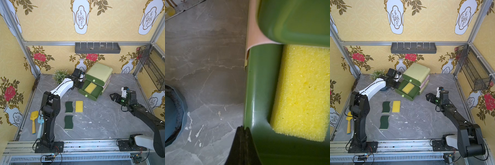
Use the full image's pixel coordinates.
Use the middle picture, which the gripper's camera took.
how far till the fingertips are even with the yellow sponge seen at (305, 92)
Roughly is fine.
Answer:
0.04 m
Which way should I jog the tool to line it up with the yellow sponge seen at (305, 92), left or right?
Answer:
right
